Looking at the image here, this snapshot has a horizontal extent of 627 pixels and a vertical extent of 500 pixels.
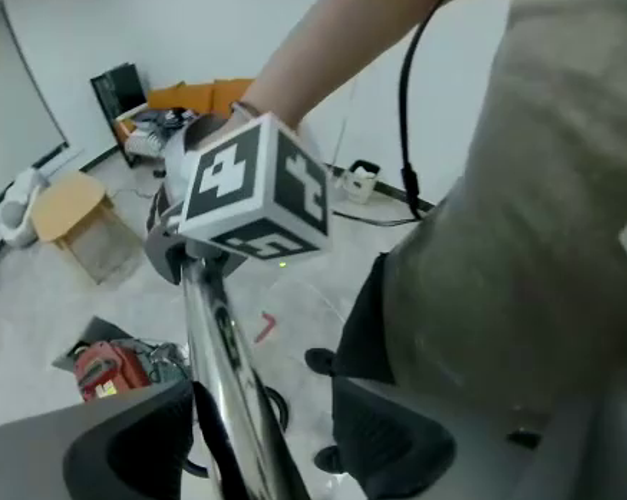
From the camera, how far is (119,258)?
1095mm

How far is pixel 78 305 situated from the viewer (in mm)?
831

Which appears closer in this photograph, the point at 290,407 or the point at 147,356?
the point at 147,356

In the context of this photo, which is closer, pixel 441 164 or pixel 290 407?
pixel 290 407

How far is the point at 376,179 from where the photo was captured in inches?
60.22

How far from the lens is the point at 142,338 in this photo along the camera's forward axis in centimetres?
81.2

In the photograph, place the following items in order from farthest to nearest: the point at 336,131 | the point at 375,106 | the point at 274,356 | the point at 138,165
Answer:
the point at 138,165 > the point at 336,131 > the point at 375,106 > the point at 274,356

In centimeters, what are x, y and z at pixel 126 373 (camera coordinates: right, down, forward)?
(-51.3, 34.5, 40.4)

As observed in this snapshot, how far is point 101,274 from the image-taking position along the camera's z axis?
99.7 cm

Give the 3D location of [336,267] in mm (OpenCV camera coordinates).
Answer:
(130, 95, 1235)

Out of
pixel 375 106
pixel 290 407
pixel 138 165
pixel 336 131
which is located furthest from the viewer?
pixel 138 165

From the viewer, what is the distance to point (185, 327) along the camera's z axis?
2.931 ft

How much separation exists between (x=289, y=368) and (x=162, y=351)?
0.579 meters

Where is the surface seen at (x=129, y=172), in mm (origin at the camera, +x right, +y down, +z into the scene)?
(-1907, -919, 1776)

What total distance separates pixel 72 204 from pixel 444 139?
88.90 inches

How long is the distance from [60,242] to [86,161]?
2260 mm

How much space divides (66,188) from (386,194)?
2.366 m

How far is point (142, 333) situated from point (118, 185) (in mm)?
1756

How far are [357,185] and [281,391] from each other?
4.411 ft

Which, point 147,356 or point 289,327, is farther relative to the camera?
point 289,327

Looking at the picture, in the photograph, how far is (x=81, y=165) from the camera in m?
1.764

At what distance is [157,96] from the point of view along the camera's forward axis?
5.235 ft

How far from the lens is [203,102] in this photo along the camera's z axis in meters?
1.441
